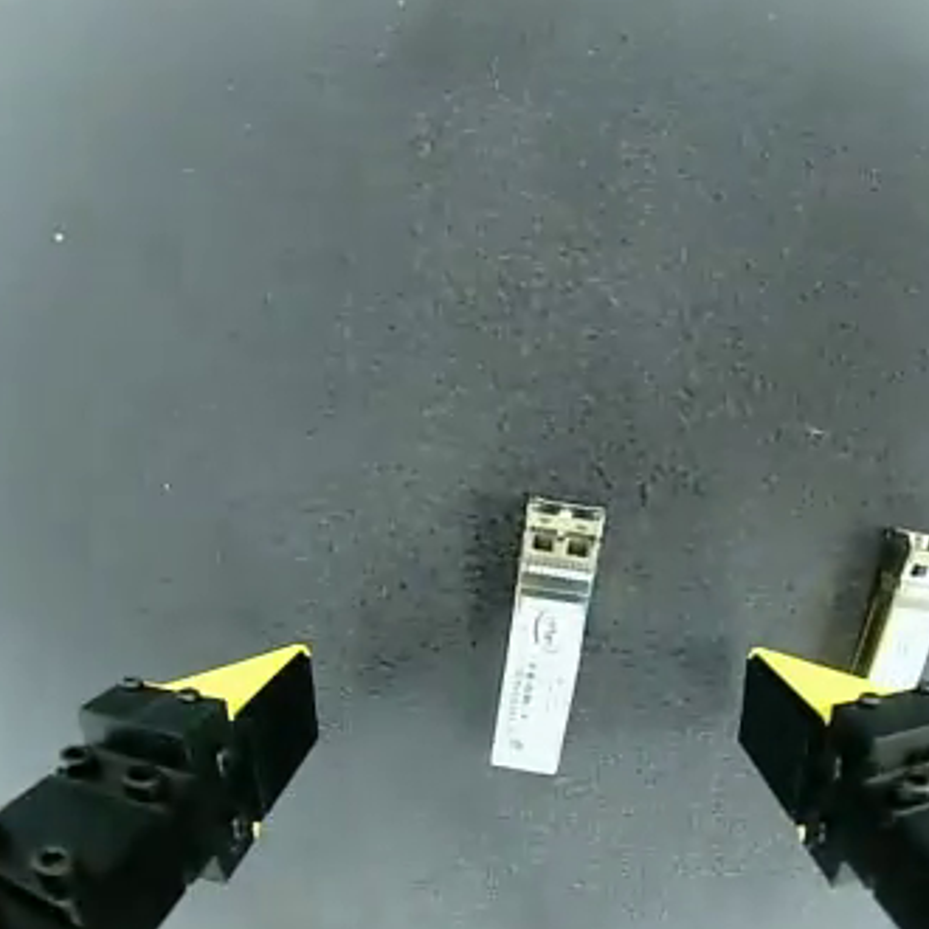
> Estimate the distance from the camera to the small silver rectangular optical module near (x=550, y=634). Roughly is fine.
That's 0.11 metres.
